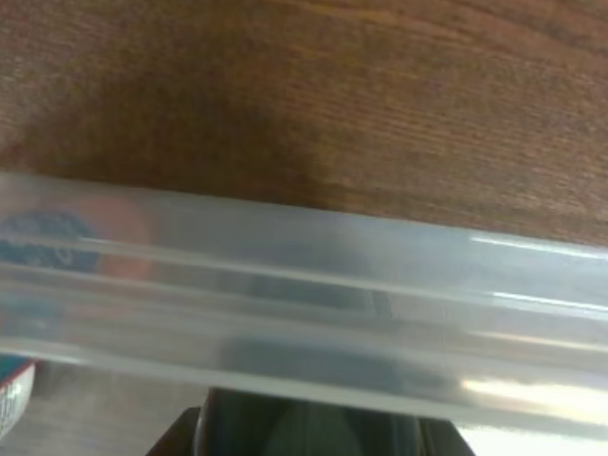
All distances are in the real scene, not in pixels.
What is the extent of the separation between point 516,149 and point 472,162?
0.01 meters

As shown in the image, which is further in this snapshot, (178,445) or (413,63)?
(413,63)

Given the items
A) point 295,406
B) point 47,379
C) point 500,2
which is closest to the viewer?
point 295,406

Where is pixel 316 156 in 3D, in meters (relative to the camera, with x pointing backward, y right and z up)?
(-0.140, 0.003, 0.019)

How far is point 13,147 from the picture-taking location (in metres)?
0.14

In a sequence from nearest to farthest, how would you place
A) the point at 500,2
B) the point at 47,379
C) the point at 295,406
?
1. the point at 295,406
2. the point at 500,2
3. the point at 47,379

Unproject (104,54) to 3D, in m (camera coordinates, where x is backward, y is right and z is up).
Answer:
(-0.136, -0.052, 0.045)

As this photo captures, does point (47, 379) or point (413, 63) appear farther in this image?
point (47, 379)

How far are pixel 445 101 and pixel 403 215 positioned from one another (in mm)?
31

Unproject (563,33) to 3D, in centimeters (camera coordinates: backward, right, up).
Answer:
(-13.1, 6.3, 4.7)

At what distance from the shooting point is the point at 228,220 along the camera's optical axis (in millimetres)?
140

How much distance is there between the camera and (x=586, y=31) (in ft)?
0.43

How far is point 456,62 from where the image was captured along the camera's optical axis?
13.3cm

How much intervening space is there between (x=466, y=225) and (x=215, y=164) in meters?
0.07

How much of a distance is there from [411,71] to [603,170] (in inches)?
2.21

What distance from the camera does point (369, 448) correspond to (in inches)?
2.75

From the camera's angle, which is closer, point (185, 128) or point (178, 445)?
point (178, 445)

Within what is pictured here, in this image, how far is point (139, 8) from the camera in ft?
0.44

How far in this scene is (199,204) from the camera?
0.14m

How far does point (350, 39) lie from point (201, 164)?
0.05 meters

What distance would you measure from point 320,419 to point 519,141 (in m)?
0.10

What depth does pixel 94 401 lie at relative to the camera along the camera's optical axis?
161 mm

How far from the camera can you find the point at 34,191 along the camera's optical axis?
0.469 ft
